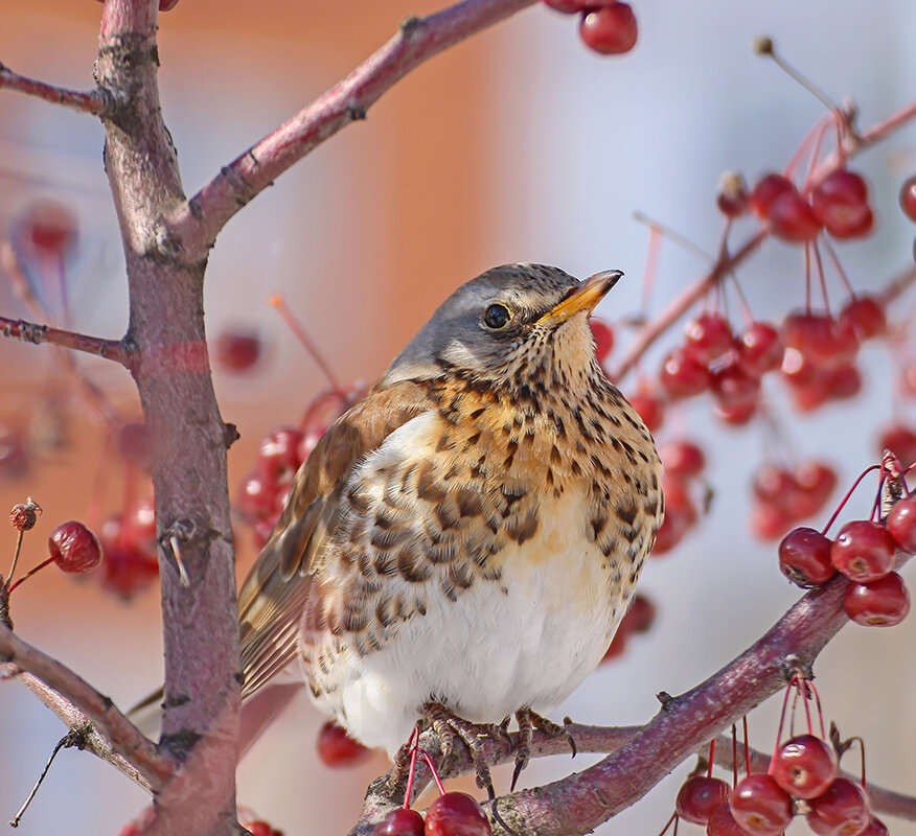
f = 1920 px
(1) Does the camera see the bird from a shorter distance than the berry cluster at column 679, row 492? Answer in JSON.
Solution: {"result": true}
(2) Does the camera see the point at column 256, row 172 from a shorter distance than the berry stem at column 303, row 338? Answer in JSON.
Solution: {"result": true}
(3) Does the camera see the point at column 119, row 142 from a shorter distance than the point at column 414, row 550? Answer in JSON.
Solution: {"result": true}
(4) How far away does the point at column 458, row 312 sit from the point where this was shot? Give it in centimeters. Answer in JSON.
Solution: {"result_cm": 61.8}
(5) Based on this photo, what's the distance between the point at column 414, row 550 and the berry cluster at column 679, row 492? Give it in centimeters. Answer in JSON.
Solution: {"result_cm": 12.2}
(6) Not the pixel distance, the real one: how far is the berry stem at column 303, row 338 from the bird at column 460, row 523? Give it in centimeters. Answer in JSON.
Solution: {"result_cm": 7.9}
